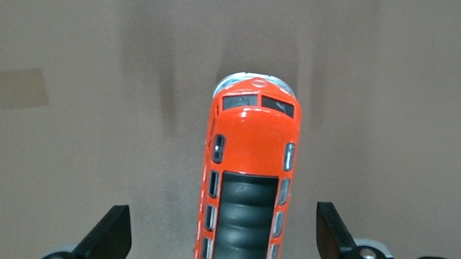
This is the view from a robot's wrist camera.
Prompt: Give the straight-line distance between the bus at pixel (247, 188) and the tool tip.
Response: 2.3 centimetres

